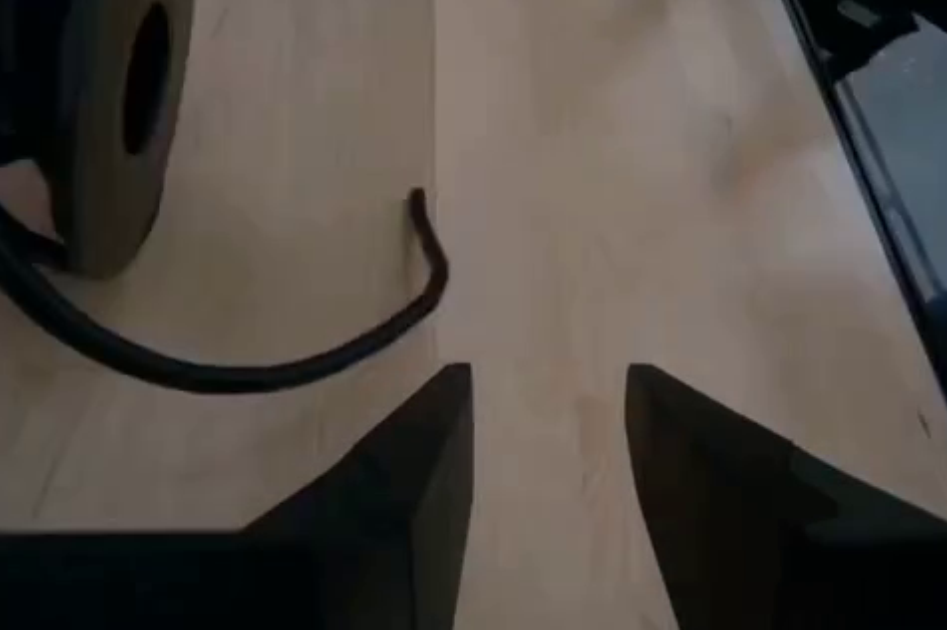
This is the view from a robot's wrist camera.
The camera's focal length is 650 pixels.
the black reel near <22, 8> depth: 8.3cm.
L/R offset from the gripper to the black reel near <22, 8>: Left: 7.1cm.
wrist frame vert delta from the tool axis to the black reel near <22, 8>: Up: 6.0cm.
